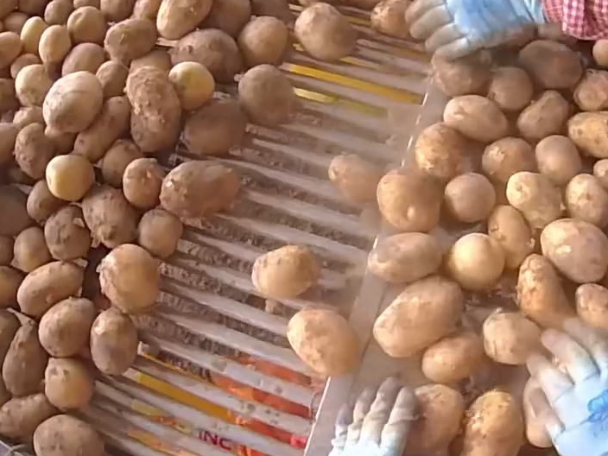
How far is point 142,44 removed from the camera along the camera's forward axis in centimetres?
61.2

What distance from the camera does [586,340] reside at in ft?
1.249

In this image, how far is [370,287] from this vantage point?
0.537 metres

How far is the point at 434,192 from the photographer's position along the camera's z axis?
51.5cm

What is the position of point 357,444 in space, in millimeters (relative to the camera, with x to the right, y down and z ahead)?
(45, 197, 452)

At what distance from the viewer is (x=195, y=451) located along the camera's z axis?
0.521 metres

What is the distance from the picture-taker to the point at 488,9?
0.490 m

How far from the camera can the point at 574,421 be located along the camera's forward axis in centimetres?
34.6

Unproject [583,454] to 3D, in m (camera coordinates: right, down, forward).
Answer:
(0.216, 0.177, 0.345)

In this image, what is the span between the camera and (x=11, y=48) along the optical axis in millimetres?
637

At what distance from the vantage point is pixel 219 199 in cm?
55.5
